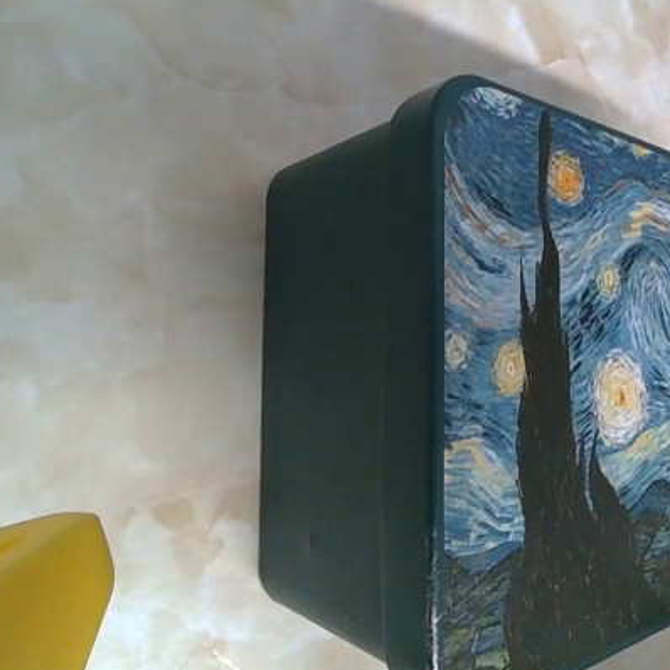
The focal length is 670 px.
how far to the teal painted box near (613, 406) from the fingertips
a. 80 mm
b. 37 mm
a.
